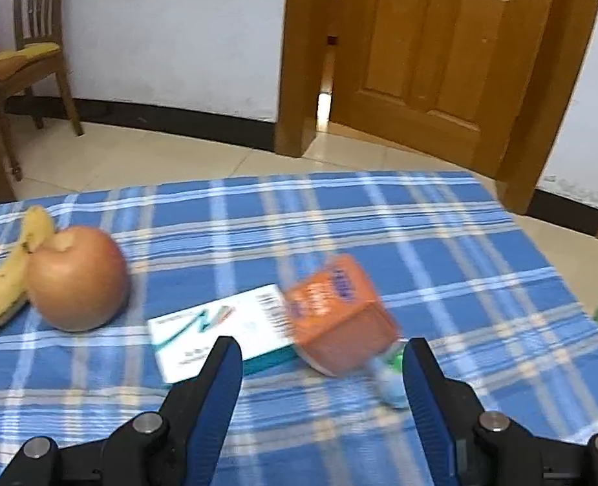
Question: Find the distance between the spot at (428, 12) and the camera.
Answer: 1254 mm

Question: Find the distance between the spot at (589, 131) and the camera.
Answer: 1044 mm

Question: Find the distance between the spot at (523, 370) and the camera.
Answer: 239 mm

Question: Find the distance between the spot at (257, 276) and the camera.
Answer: 295 mm

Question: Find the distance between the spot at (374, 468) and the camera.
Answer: 190 mm

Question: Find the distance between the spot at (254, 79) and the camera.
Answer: 1348 mm

